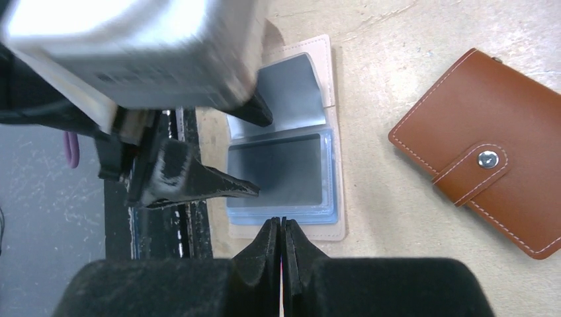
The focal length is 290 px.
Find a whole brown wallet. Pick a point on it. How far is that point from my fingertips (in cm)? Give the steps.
Where the fingertips would meet: pixel (282, 213), depth ≈ 14.8 cm
Whole brown wallet: pixel (477, 132), depth ≈ 16.3 cm
Forward = object depth − fingertip depth = 16.3 − 14.8 = 1.5 cm
Right of the fingertips ≈ 11.2 cm
Down from the fingertips ≈ -4.3 cm
Total distance = √(forward² + right² + down²) = √(1.5² + 11.2² + (-4.3)²) = 12.1 cm
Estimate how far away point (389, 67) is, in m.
0.211
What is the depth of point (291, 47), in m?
0.237
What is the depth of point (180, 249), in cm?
27.7
